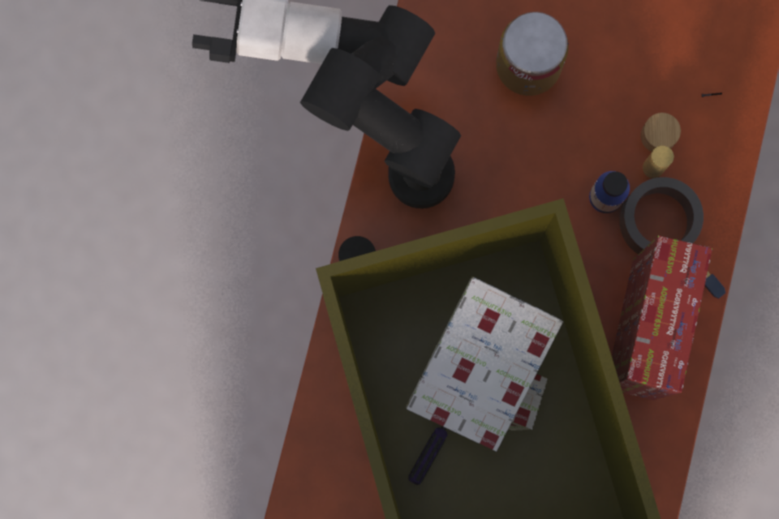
Operator: Is the point at (110, 206) nearer to the point the photo was taken from than the screwdriver at (428, 456)?
Robot: No.
Operator: Find the distance between the bottle at (609, 191) and the camera. Give it in m. Answer in a sentence.
Robot: From the lens, the bottle at (609, 191) is about 1.91 metres away.
Operator: how far between the screwdriver at (428, 456) and the bottle at (609, 191)
Give it in m. Answer in a sentence.
Robot: The distance of the screwdriver at (428, 456) from the bottle at (609, 191) is about 0.40 metres.
Operator: Between the book at (484, 363) and the point at (489, 467), how far is it in m? Answer in a sentence.
Robot: The point at (489, 467) and the book at (484, 363) are 0.18 metres apart.
Operator: Where along the depth axis is the box at (660, 317), counting from the camera in m? Answer in a sentence.
Robot: The depth of the box at (660, 317) is 1.78 metres.
